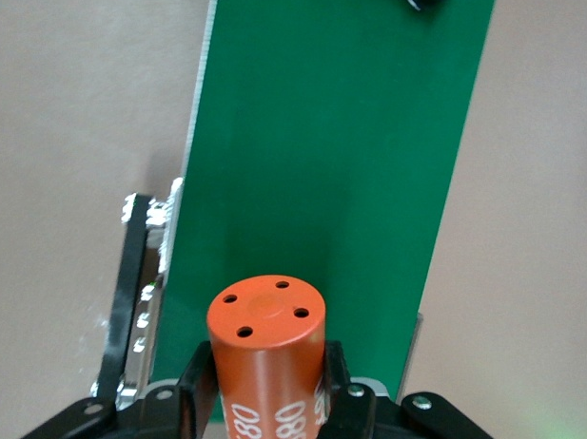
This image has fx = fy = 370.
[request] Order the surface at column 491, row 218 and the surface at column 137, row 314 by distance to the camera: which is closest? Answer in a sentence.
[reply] The surface at column 137, row 314 is closest.
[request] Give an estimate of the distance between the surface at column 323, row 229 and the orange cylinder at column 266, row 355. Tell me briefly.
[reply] Approximately 9.0 cm.
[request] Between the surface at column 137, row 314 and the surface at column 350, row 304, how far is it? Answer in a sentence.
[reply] It comes to 11.8 cm.
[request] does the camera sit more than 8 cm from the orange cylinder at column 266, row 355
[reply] yep
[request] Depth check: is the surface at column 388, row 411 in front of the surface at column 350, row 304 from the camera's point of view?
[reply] yep
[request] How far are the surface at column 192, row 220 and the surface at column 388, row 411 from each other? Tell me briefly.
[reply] Around 12.1 cm, point to point.
